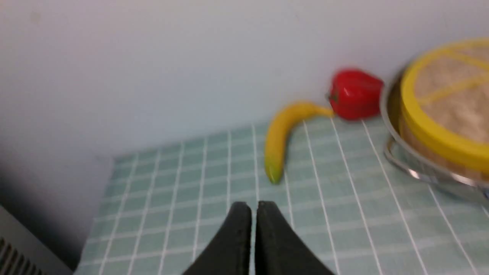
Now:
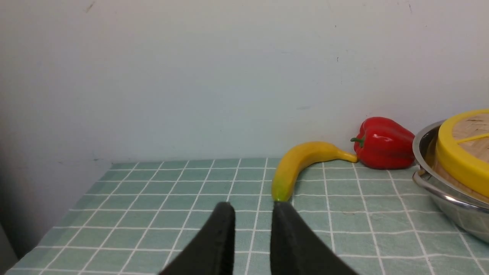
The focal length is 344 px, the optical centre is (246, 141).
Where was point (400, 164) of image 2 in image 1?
[372, 112]
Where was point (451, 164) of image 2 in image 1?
[416, 130]
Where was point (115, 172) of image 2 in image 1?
[121, 170]
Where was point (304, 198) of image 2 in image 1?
[294, 168]
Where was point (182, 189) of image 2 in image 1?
[185, 177]
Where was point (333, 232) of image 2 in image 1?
[323, 201]
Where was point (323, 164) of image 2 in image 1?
[304, 124]
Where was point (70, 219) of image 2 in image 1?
[98, 230]
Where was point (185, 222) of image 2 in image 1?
[197, 215]
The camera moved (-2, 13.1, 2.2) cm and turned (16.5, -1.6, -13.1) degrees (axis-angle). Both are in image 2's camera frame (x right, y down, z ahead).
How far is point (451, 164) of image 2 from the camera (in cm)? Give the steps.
In image 1: (416, 130)
Lens distortion: small
Corrected for the turn = (416, 130) rotated by (-16.5, 1.6, 13.1) degrees = (423, 274)
Disparity in y = 274 − 164 = 110 px
Pixels from centre = 274 − 141 = 133 px
Depth = (focal length × move down − pixels from centre × move ahead) ÷ disparity = (344 × 13.1 − 133 × 2.2) ÷ 110 = (4506.4 − 292.6) ÷ 110 = 4213.8 ÷ 110 = 38.3 cm
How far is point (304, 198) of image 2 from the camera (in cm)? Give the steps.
In image 1: (294, 168)
Lens distortion: small
Corrected for the turn = (294, 168) rotated by (-16.5, 1.6, 13.1) degrees = (288, 285)
Disparity in y = 285 − 198 = 87 px
Pixels from centre = 285 − 141 = 144 px
Depth = (focal length × move down − pixels from centre × move ahead) ÷ disparity = (344 × 13.1 − 144 × 2.2) ÷ 87 = (4506.4 − 316.8) ÷ 87 = 4189.6 ÷ 87 = 48.2 cm
